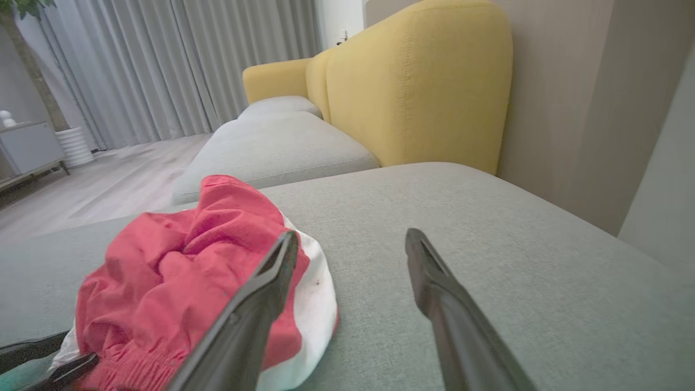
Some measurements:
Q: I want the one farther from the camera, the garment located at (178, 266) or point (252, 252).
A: Point (252, 252).
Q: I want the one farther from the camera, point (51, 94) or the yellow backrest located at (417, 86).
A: Point (51, 94).
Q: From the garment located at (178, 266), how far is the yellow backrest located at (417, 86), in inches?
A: Around 24.0 in.
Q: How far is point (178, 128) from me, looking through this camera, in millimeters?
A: Around 3344 mm.
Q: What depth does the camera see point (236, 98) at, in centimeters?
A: Around 335.5 cm.
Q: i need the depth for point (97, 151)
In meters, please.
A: Around 3.209 m.
